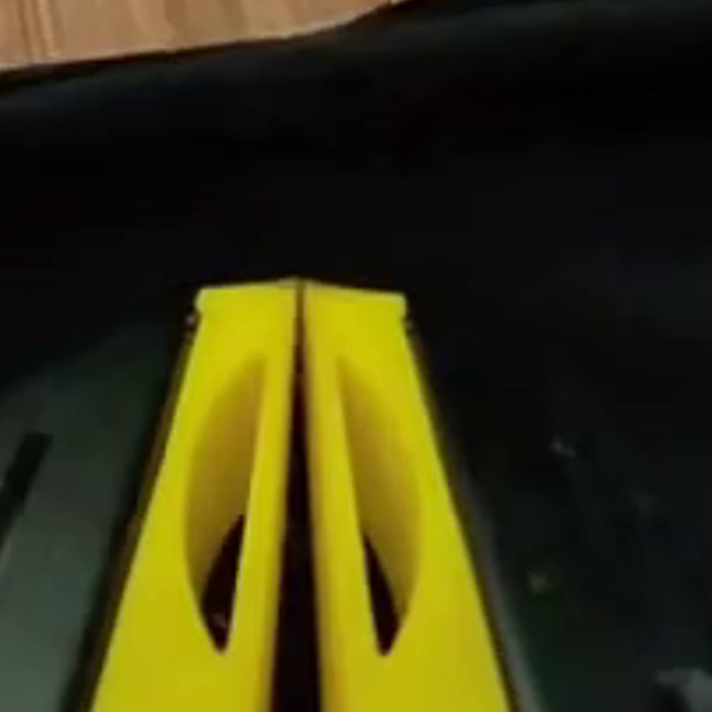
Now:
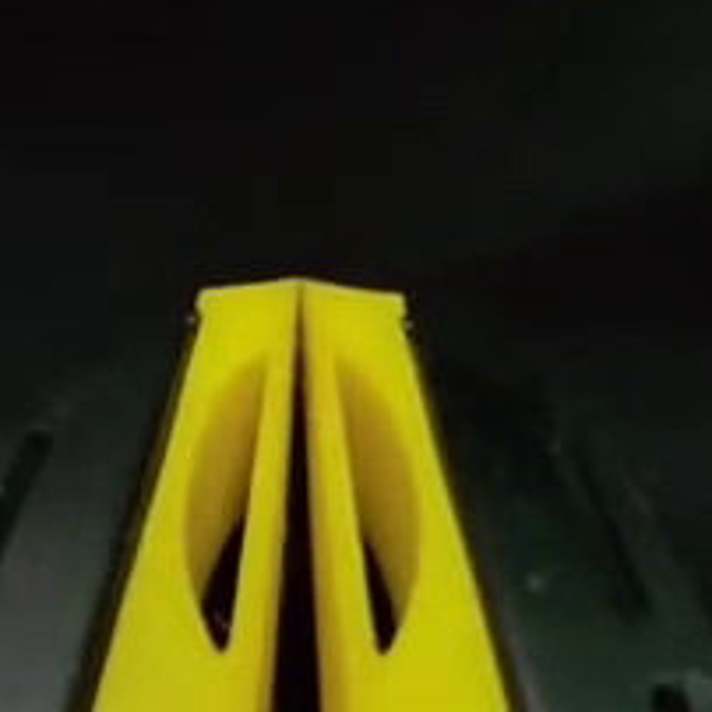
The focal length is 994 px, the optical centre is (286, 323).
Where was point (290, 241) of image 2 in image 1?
hidden
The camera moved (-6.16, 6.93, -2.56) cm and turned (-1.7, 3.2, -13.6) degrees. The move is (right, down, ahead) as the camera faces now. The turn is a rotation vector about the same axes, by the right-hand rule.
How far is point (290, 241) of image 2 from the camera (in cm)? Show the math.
Same point in image 1: hidden, so can't triangulate
Estimated depth ≈ 22.7 cm
